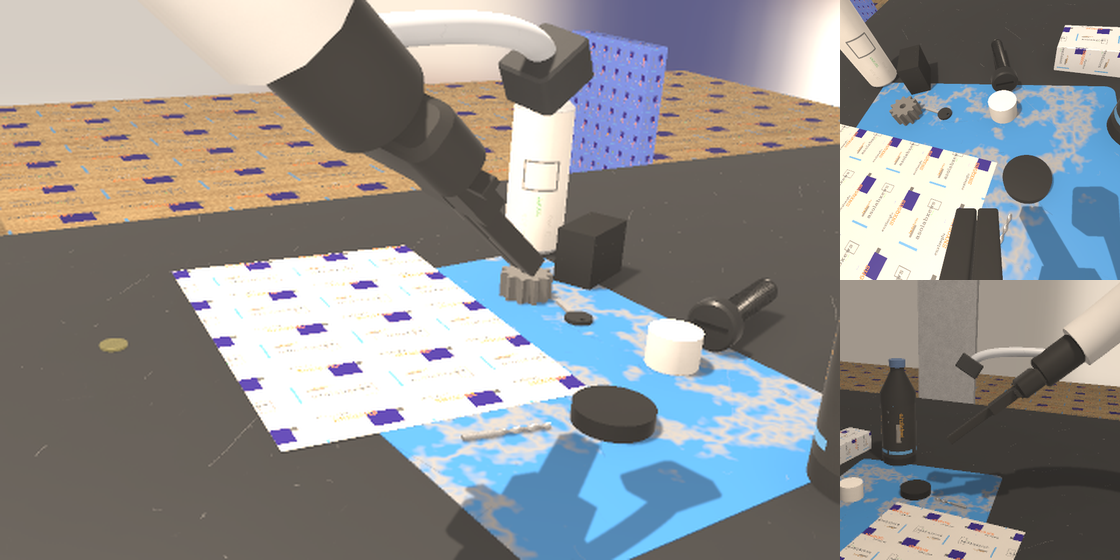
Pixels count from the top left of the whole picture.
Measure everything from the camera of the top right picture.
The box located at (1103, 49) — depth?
around 24.3 cm
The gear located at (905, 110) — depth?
around 27.9 cm
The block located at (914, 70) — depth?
around 29.1 cm
